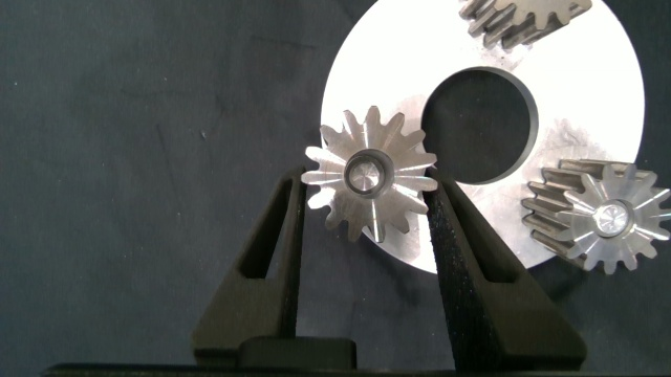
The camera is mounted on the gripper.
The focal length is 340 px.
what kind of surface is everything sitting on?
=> a dark, flat surface
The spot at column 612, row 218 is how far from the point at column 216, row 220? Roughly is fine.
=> ~16 centimetres.
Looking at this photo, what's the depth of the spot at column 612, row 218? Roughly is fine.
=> ~12 centimetres.
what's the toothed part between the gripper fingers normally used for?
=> it's a gear, used to pass rotation on to other gears in a machine.
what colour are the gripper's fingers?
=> black
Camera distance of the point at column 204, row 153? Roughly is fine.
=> ~16 centimetres.
